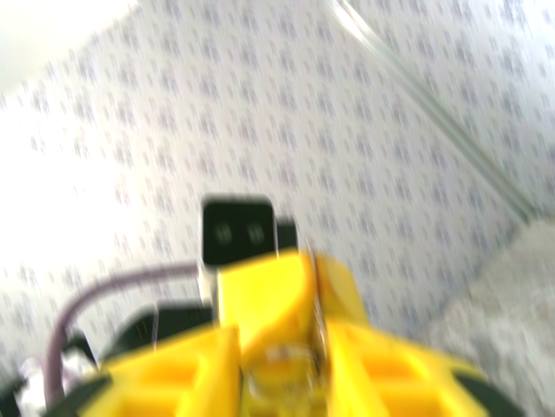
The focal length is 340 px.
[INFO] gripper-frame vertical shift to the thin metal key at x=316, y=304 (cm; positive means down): -0.8
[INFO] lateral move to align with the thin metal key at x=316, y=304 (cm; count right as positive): +1.0
